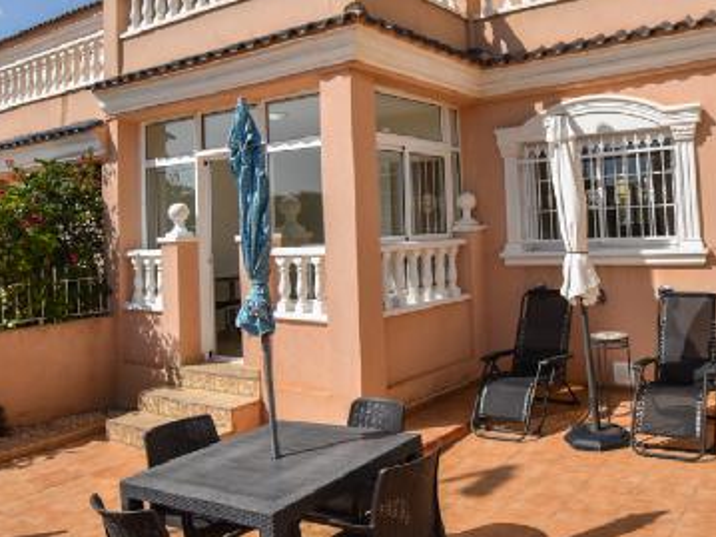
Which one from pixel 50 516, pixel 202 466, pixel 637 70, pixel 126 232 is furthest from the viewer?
pixel 126 232

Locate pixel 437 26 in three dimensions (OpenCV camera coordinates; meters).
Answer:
(1.13, -3.42, 9.19)

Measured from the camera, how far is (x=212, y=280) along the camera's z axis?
10.3 m

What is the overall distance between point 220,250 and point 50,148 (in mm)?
3410

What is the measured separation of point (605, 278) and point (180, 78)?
640cm

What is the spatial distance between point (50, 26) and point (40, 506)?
51.6ft

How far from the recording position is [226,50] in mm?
8581

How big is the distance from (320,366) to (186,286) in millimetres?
2598

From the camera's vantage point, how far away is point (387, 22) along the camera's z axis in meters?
7.79

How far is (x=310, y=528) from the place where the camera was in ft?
20.3

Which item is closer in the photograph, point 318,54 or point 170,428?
point 170,428

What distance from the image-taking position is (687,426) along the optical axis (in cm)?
654

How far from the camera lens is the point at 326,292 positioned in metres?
8.22

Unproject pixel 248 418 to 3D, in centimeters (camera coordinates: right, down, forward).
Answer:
(-126, 173, 865)

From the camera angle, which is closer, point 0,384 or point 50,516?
point 50,516

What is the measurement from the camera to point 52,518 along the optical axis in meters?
6.98

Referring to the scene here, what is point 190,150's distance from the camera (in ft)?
33.5

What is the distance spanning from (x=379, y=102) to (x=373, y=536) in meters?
6.12

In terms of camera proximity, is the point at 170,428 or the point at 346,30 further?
the point at 346,30

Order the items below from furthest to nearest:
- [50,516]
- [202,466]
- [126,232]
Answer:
[126,232] → [50,516] → [202,466]

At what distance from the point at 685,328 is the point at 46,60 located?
12.1 m

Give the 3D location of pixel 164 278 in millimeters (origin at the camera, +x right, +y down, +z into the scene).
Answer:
(-2642, 83, 9963)

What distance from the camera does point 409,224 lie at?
924 cm
